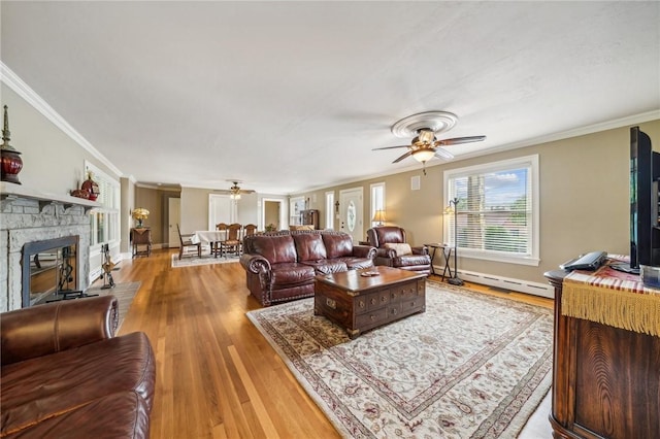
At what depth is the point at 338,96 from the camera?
239cm

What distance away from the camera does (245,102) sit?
8.30ft

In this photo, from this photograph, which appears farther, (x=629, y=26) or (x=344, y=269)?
(x=344, y=269)

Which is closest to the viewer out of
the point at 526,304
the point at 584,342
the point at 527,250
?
the point at 584,342

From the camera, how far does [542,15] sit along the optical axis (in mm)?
1459

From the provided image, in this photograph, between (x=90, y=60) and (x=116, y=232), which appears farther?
(x=116, y=232)

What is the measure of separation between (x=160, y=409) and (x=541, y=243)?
4867 mm

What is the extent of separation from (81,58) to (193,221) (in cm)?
736

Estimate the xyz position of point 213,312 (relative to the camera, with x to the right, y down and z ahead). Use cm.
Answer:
(-144, 116, 296)

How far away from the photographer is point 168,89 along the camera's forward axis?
7.45 ft

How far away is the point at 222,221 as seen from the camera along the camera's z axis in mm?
9000

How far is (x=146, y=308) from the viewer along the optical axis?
3074mm

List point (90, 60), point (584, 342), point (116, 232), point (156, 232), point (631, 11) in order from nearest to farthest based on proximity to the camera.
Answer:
point (584, 342) → point (631, 11) → point (90, 60) → point (116, 232) → point (156, 232)

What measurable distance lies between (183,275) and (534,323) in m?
5.75

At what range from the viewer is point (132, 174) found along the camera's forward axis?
21.7 feet

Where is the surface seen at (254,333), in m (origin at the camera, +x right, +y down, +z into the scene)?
(-0.78, 1.17, 2.43)

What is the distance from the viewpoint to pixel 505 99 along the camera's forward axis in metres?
2.46

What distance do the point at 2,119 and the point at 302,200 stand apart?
8.33 meters

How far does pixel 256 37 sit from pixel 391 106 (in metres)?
1.52

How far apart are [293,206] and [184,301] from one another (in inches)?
306

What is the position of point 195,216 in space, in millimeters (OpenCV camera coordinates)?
(-4801, -92, 8484)

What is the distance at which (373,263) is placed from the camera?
4656 mm

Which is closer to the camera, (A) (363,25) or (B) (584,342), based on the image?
(B) (584,342)
